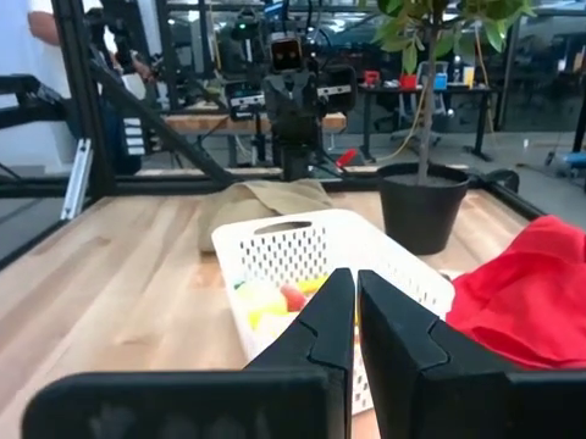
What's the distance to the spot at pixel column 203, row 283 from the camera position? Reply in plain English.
About 463 millimetres from the camera.

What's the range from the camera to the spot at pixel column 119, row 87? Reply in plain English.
720 millimetres or so.

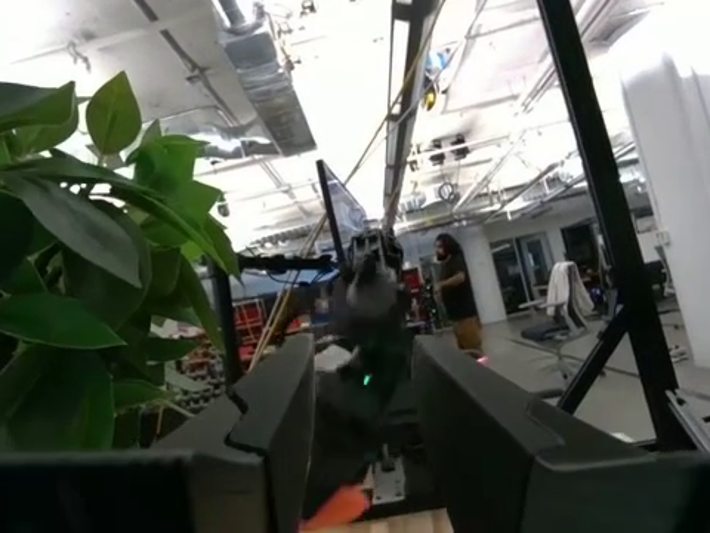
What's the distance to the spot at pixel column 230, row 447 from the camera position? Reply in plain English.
About 57 millimetres from the camera.

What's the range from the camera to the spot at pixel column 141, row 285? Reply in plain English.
109 millimetres or so.

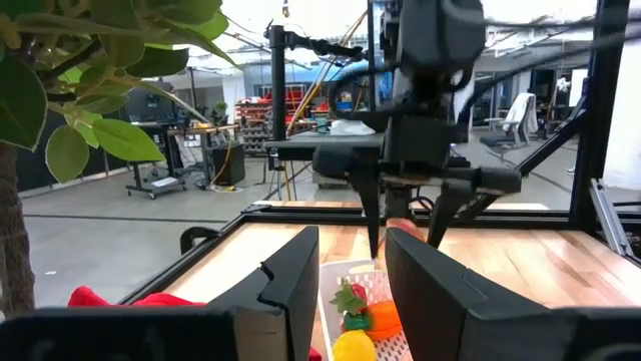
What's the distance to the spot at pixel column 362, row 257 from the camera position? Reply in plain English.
About 636 millimetres from the camera.

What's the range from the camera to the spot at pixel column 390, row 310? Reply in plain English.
402 millimetres or so.

